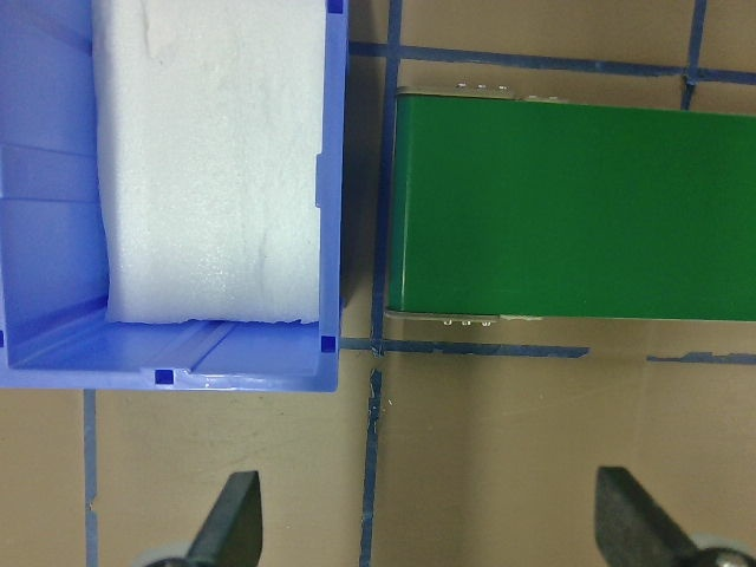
**Question:** How far forward is the blue bin at (x=59, y=343), measured from the fingertips along where the gripper points (cm)?
**Answer:** 20.2

**Question:** Say whether the blue bin at (x=59, y=343) is left of the gripper. Return a boolean.
**Answer:** True

